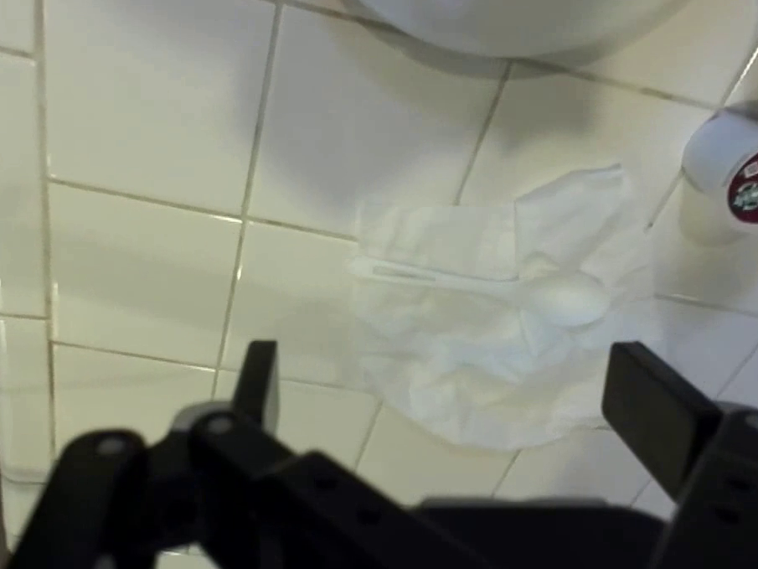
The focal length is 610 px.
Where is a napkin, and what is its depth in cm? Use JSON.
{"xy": [504, 387], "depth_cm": 40.7}
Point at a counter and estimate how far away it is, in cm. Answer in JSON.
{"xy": [145, 277], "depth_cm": 35.4}
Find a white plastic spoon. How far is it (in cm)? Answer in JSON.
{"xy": [567, 300], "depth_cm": 36.4}
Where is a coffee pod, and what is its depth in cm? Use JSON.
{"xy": [739, 163], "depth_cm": 28.4}
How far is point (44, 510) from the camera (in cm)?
9.2
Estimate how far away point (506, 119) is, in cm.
30.6
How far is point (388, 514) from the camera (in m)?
0.085
